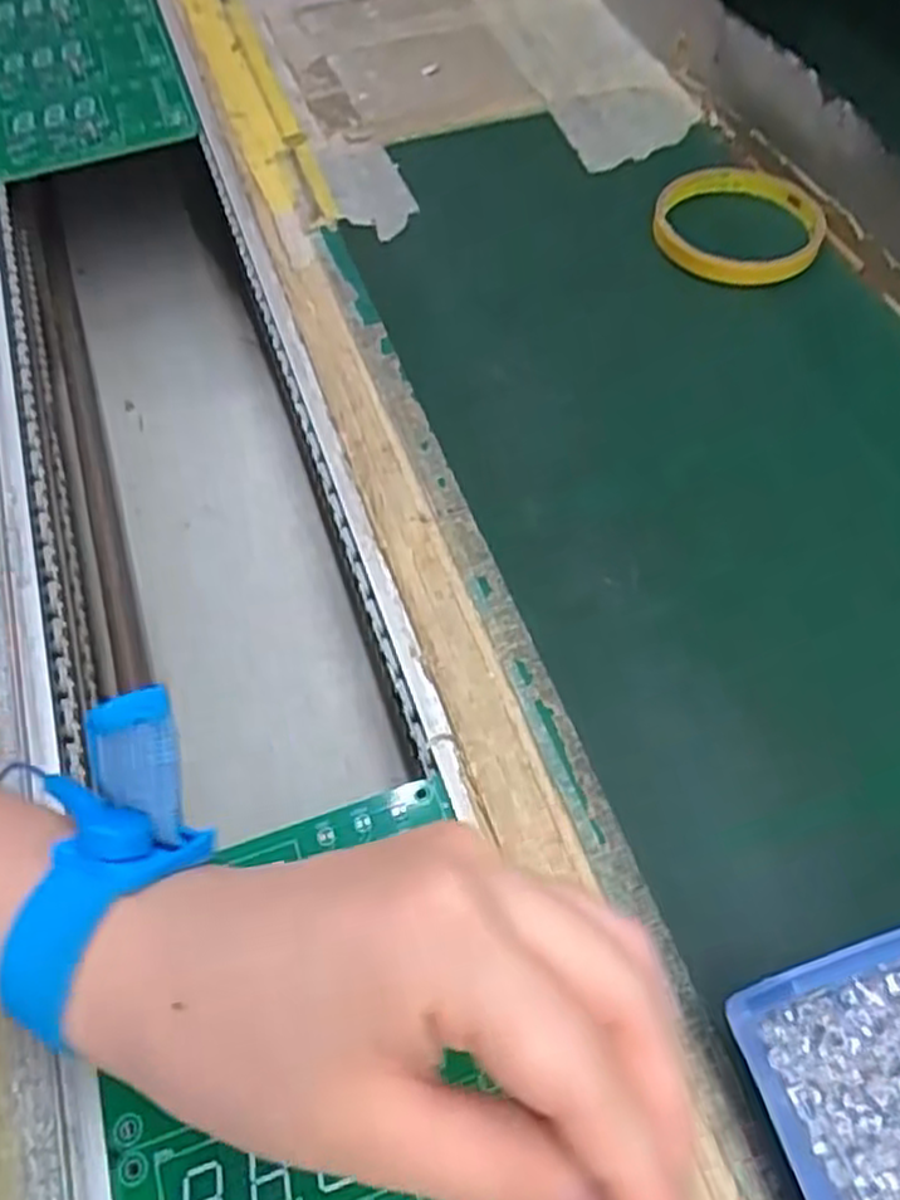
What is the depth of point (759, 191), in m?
0.448
